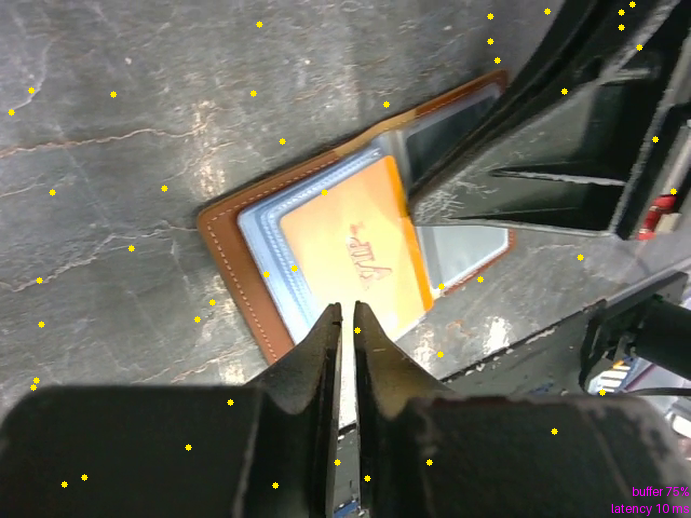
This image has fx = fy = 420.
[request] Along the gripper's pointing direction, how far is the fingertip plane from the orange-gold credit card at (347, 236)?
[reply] roughly 1.5 inches
